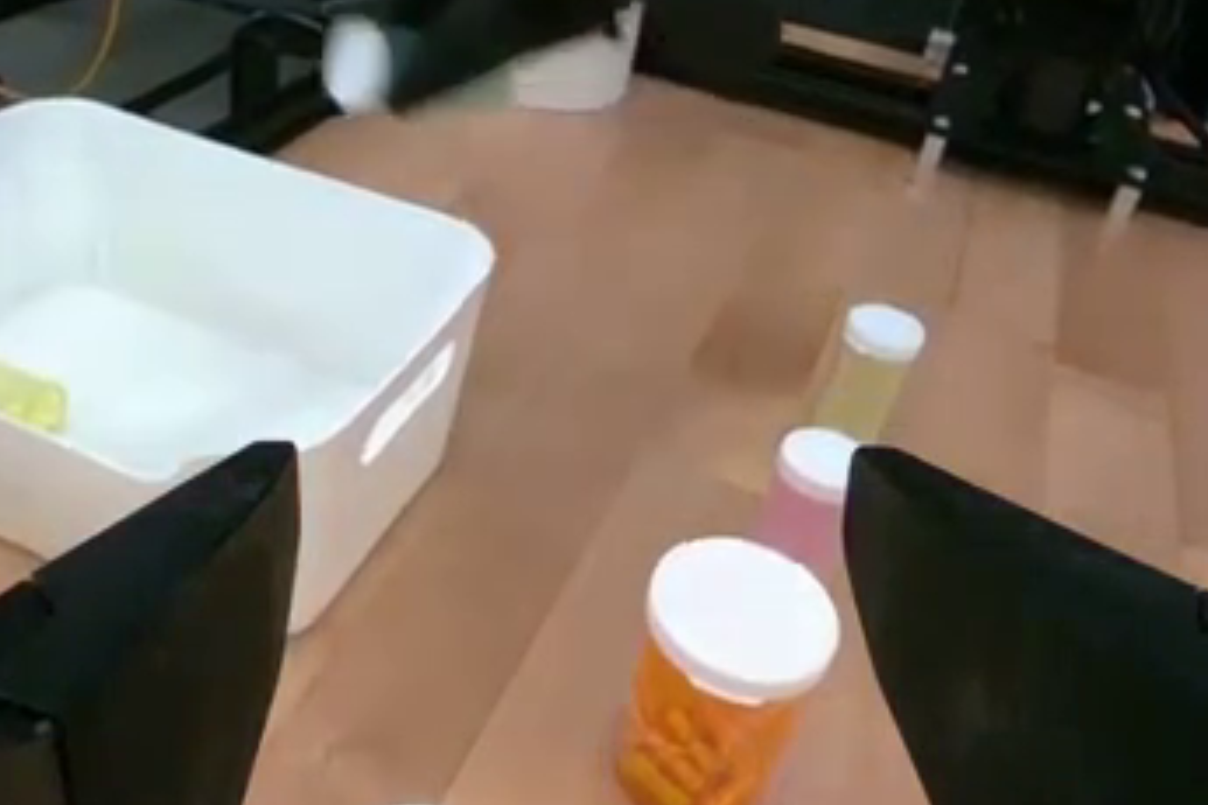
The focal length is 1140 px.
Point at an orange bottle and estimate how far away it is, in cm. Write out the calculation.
Location: (747, 631)
Endpoints: (645, 652), (793, 726)
Apparent size = sqrt((793 - 645)^2 + (726 - 652)^2) = 165 px
Real size: about 3.7 cm
Distance from the camera = focal length * real size / apparent size = 1140 * 3.7 / 165 = 25.6 cm
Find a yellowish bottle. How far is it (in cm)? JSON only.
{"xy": [887, 337], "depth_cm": 38.2}
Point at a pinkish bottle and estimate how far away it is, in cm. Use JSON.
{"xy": [800, 519], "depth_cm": 32.2}
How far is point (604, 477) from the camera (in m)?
0.398
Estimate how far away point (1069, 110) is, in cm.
64.1
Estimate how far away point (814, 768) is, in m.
0.306
